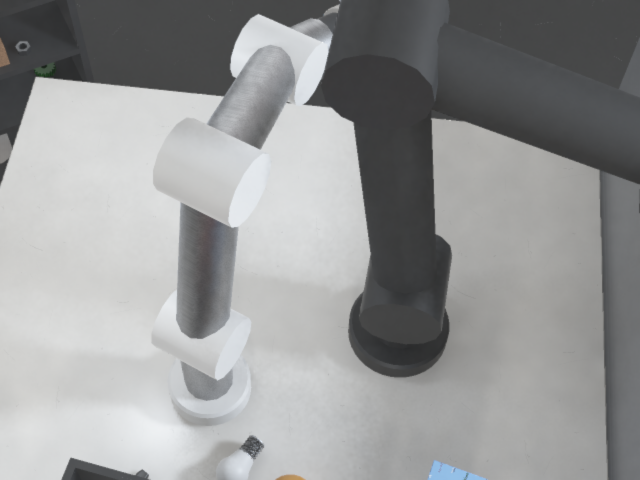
distance from the surface at (209, 413) to the bulb located at (240, 460), in meters? 0.08
Depth to the bulb located at (240, 460), please. In meters, please. 1.37
Please report the distance between the lens and the surface at (24, 1). In meters, please. 1.98
hey which is further back, the surface at (251, 447) or the surface at (605, 103) surface at (251, 447)
